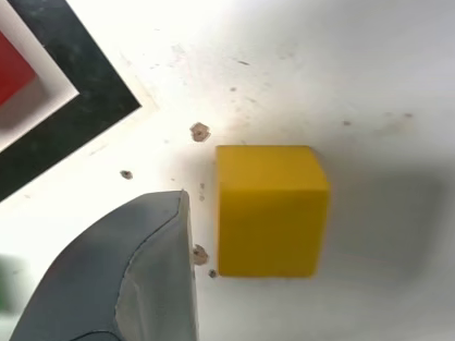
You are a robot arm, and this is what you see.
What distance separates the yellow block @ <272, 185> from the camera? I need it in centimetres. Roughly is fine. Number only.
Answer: 15
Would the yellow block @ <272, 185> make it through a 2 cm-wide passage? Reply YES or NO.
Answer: NO
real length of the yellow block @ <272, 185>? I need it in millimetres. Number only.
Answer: 54
